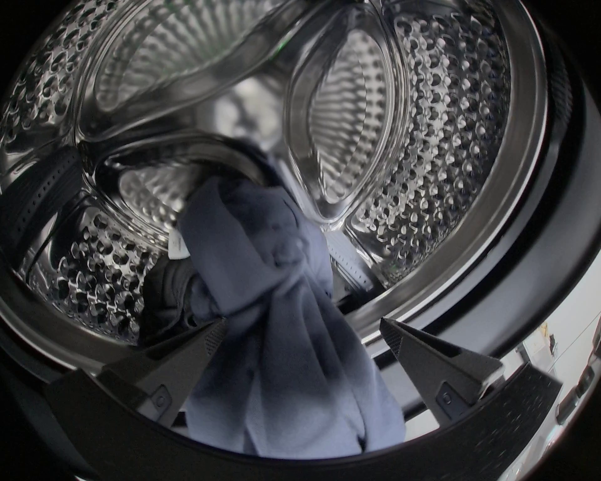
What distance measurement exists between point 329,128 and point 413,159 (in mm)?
143

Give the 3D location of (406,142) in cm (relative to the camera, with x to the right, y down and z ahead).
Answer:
(17.7, -16.4, 21.5)

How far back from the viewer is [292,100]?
14.8cm

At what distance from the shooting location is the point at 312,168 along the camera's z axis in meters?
0.232

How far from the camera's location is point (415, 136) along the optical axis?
0.642ft

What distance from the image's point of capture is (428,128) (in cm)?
17.1

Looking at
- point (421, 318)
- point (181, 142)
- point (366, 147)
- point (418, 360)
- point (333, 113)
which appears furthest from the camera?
point (366, 147)

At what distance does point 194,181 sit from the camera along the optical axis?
0.568ft

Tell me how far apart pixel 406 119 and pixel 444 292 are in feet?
0.877

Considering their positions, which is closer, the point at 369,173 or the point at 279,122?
the point at 279,122

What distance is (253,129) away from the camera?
16.3 cm

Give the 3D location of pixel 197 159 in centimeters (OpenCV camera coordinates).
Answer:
(-12.3, -9.6, 16.3)

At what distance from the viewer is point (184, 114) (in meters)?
0.122

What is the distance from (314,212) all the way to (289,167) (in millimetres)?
103

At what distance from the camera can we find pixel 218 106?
132 mm

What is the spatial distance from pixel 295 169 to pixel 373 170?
0.162m

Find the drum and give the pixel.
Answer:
(438, 125)

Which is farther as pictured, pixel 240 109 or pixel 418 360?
pixel 240 109
